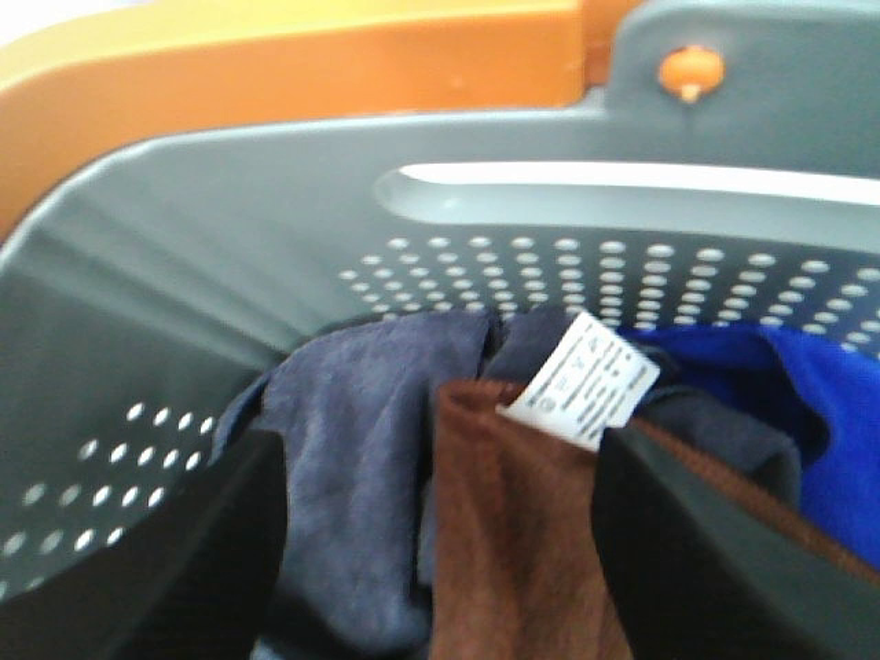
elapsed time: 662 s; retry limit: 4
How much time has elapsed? The elapsed time is 662 s.
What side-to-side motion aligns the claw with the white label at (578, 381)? 3.6 cm right
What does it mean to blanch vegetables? Boil briefly, then cool in ice water.
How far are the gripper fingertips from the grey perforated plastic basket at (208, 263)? About 8.1 cm
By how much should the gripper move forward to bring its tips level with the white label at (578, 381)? About 4.9 cm
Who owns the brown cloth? Can't tell from the photo.
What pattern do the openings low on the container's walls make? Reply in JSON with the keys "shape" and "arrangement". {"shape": "small round or oval holes", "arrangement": "rows"}
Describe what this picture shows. A close view into a plastic laundry-style basket holding crumpled dark, brown and blue fabric, with two dark, blurry gripper fingers in the foreground.
